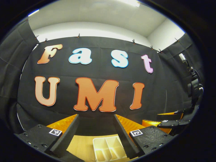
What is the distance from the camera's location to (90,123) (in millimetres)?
536

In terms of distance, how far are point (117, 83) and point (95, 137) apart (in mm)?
675

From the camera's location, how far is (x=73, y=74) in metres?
0.584

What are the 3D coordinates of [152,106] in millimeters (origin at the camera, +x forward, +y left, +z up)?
(697, -548, -341)

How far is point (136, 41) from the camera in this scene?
1.192 meters

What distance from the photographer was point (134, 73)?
750 mm

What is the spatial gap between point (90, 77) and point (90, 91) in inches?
5.56

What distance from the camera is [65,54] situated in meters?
0.616

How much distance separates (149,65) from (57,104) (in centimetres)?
113.9

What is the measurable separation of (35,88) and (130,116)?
107.3cm

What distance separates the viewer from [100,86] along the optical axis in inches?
24.37

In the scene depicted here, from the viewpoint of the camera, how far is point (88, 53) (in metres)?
0.675

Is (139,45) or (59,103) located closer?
(59,103)

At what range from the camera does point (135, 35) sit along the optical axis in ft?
4.209

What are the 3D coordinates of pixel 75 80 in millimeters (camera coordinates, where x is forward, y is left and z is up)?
(575, 284, 11)

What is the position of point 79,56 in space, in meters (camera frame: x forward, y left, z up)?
(0.644, 0.277, 0.288)

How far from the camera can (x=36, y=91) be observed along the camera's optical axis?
45.2 cm

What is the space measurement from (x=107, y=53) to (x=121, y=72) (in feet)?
0.891

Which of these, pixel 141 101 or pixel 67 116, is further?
pixel 141 101

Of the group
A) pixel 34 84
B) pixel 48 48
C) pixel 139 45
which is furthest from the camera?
pixel 139 45

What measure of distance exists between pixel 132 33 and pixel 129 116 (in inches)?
70.44

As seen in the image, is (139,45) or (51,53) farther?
(139,45)

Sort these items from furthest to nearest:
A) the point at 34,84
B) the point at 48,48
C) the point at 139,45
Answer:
the point at 139,45 → the point at 48,48 → the point at 34,84
